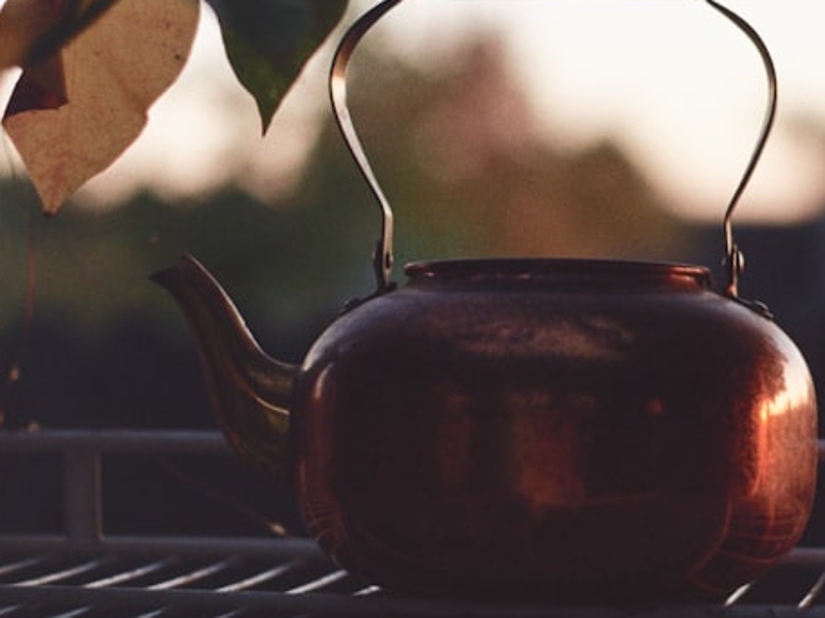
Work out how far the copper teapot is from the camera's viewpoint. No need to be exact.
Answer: 0.87 m
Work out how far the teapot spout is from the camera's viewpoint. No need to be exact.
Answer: 0.98 m
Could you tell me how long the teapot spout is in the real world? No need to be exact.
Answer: 0.09 m
